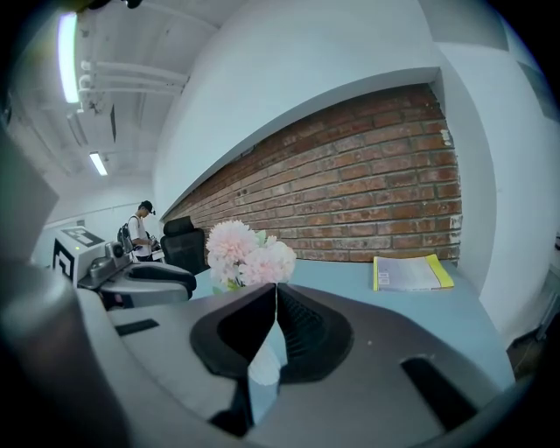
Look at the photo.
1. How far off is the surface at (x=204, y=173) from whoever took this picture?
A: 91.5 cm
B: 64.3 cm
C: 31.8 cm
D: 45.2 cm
A
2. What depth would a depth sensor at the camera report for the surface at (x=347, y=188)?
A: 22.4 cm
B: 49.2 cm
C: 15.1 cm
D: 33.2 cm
B
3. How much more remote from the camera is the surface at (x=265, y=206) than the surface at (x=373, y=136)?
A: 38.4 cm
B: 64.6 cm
A
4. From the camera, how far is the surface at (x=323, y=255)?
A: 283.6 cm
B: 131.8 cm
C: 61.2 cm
C
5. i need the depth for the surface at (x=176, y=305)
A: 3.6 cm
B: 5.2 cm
B
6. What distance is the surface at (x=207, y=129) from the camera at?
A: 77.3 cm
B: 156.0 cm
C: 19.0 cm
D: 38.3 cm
A
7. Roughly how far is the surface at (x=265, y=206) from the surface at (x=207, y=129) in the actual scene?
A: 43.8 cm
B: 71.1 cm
B
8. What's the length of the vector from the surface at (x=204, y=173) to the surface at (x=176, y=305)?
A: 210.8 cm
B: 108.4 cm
B
